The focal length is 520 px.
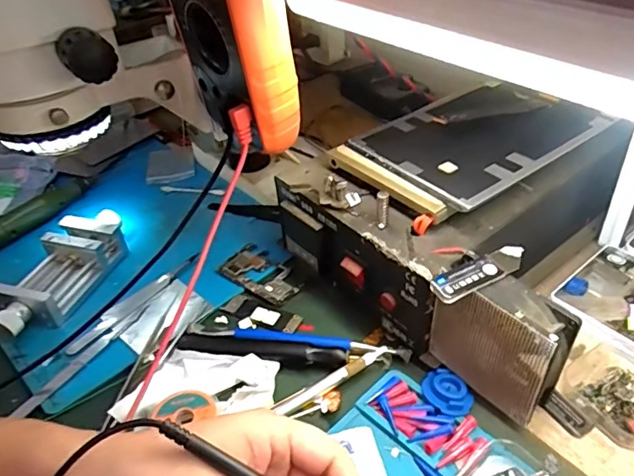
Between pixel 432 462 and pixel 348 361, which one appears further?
pixel 348 361

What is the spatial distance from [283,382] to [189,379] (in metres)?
0.068

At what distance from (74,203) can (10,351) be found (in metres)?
0.186

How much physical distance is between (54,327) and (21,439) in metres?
0.164

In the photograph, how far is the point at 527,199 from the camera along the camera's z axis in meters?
0.367

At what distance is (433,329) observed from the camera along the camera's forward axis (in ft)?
1.128

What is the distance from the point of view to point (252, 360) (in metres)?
0.370

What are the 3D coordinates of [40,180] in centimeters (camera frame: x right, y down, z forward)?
(-30.3, -6.3, 58.5)

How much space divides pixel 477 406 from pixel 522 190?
0.159 m

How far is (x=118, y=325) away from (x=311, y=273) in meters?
0.160

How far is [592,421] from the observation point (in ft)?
1.065

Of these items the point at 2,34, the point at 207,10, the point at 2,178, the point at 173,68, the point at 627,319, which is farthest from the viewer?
the point at 2,178

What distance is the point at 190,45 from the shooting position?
13.61 inches

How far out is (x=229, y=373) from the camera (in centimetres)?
36.8

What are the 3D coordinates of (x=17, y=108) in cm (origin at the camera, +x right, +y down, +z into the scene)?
(-21.3, -9.2, 38.0)

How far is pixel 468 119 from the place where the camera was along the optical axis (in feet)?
1.332

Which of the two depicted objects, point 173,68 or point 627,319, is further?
point 173,68

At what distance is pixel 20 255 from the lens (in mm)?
486

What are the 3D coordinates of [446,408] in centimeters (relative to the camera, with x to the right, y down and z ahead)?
(8.3, 11.0, 32.9)

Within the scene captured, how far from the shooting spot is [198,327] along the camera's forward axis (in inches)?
15.98

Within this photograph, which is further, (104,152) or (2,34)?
(104,152)

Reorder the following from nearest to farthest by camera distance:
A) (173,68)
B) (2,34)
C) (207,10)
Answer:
(207,10) → (2,34) → (173,68)

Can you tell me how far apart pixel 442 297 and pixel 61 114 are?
0.306 metres
